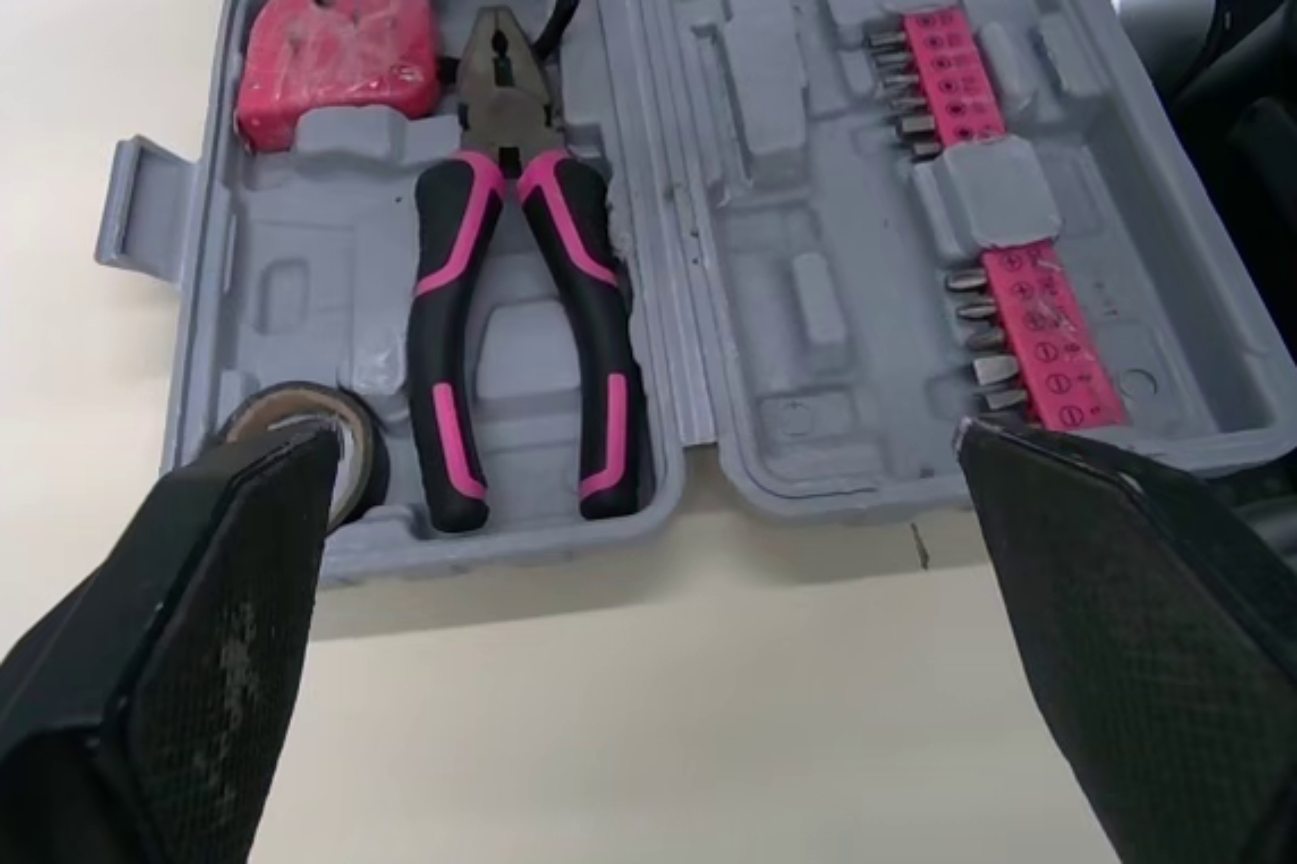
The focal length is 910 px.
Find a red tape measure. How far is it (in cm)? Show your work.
Pixel: (332, 44)
Edges: (242, 73), (436, 25)
Size in pixels = √((436 - 242)² + (73 - 25)²) = 200 px
True size ≈ 5.8 cm
Distance = focal length · true size / size in pixels = 910 · 5.8 / 200 = 26.4 cm
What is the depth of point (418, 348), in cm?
21.3
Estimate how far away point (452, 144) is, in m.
0.251
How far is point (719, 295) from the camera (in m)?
0.209
